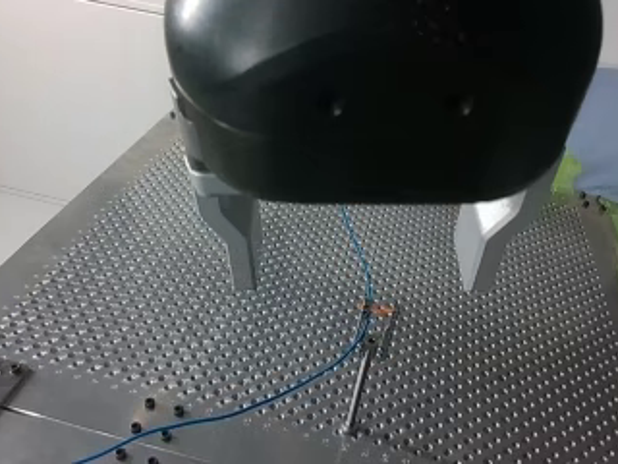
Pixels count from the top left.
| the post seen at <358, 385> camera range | 22 in |
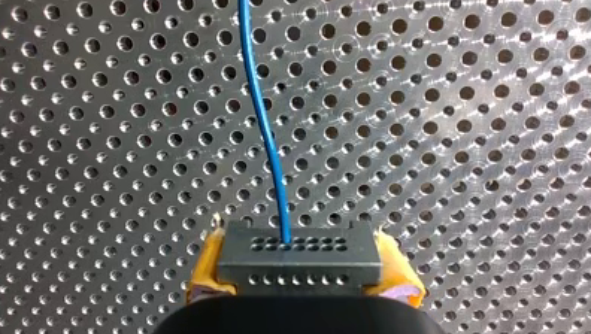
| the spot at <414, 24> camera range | 10 in |
